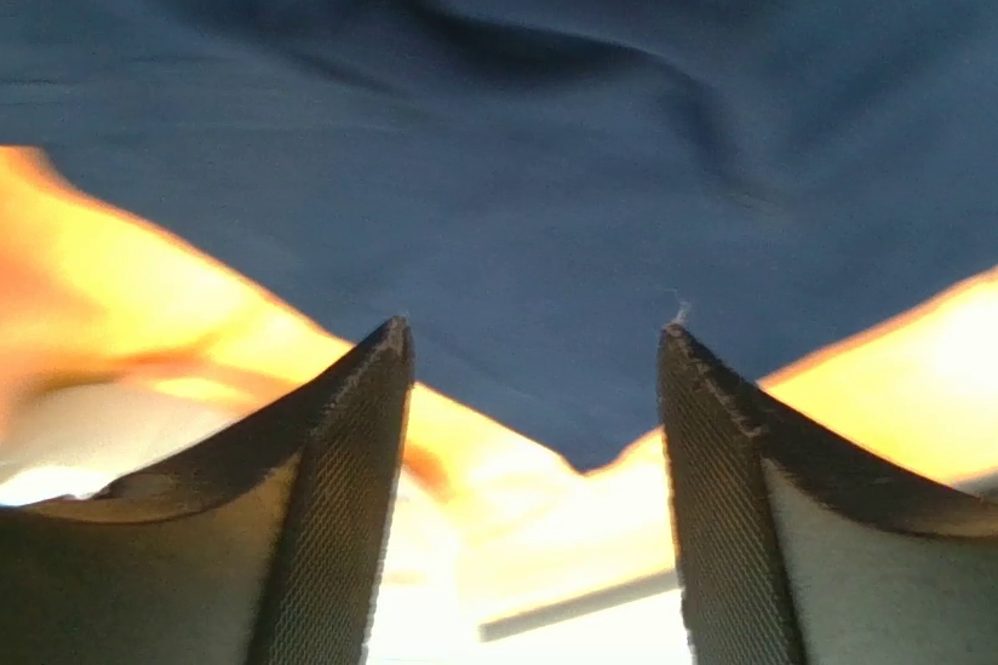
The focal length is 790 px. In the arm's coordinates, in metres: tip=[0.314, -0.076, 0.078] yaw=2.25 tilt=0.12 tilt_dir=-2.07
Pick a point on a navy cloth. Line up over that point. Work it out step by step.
Navy cloth: pixel (560, 67)
Going straight down, the gripper lands at: (549, 118)
Error right in the image ≈ 0.003 m
Error up in the image ≈ 0.015 m
Image right, in the arm's axes = (cos(yaw), sin(yaw)) = (cos(2.25), sin(2.25)) = (-0.628, 0.778)
Image up, in the arm's axes = (-sin(yaw), cos(yaw)) = (-0.778, -0.628)
Move = error right × image right + error up × image up = 0.003 × (-0.628, 0.778) + 0.015 × (-0.778, -0.628) = (-0.014, -0.007) m
Goal = tip + move = (0.314, -0.076) + (-0.014, -0.007) = (0.300, -0.083) m
Length of the move = √((-0.014)² + (-0.007)²) = 0.016 m
Lined up already (within 0.02 m)? 0.016 < 0.02, so yes
